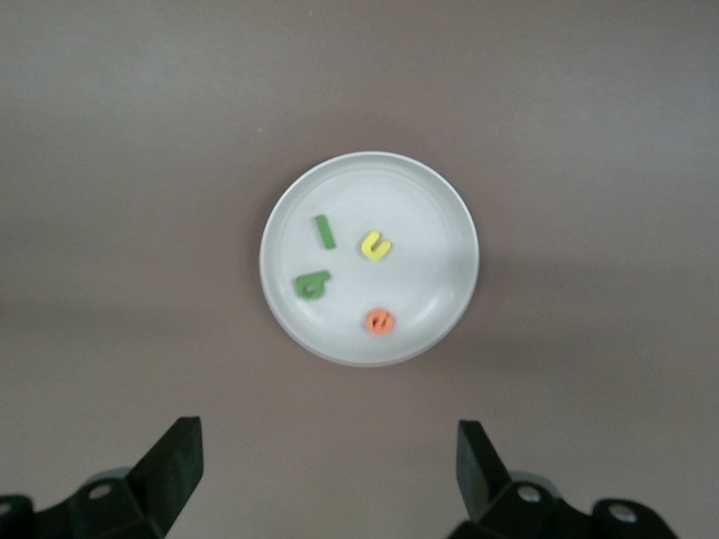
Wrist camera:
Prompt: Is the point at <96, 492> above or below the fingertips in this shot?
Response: below

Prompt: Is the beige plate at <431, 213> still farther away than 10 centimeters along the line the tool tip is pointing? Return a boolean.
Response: true

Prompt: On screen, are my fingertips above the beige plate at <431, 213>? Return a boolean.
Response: false

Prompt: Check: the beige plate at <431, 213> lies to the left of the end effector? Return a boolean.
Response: false

